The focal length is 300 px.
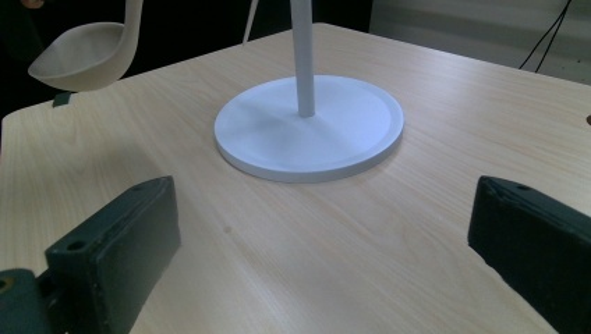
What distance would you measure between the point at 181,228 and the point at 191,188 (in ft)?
0.156

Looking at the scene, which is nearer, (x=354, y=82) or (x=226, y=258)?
(x=226, y=258)

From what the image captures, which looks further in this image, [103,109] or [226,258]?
[103,109]

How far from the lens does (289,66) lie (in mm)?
487

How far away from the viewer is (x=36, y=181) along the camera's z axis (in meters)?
0.301

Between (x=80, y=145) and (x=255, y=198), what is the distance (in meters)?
0.240

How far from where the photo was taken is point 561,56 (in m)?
1.099

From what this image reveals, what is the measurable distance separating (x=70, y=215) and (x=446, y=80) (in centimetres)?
45.5

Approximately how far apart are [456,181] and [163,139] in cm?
30.2

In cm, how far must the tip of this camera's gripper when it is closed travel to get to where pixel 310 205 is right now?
13.7

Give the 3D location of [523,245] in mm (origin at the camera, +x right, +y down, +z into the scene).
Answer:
(53, 18, 70)

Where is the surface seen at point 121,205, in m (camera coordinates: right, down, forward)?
(-0.040, 0.009, 0.070)

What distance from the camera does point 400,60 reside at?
1.546 ft

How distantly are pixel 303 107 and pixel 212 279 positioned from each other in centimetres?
20.0

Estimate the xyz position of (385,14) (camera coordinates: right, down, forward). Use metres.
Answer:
(0.452, -0.762, 1.509)

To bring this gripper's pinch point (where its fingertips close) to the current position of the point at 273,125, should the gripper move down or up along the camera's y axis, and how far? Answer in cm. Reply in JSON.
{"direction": "up", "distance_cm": 5.0}

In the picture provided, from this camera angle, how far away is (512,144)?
0.953ft

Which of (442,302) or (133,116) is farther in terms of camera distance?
(133,116)

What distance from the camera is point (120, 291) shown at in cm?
6.2

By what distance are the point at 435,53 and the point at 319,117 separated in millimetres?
279

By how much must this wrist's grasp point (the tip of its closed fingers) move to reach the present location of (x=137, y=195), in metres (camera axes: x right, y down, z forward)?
(-0.048, 0.001, -0.038)

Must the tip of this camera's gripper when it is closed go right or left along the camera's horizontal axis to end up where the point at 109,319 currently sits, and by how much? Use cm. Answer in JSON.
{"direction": "left", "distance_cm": 4.5}

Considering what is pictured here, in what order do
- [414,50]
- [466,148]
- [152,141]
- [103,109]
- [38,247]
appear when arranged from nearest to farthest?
[38,247] < [466,148] < [152,141] < [103,109] < [414,50]

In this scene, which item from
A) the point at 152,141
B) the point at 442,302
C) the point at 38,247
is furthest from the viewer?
the point at 152,141

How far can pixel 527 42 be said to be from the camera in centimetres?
114.2

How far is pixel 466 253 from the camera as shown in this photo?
0.201 m

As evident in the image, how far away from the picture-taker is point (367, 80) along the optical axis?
42.5 cm
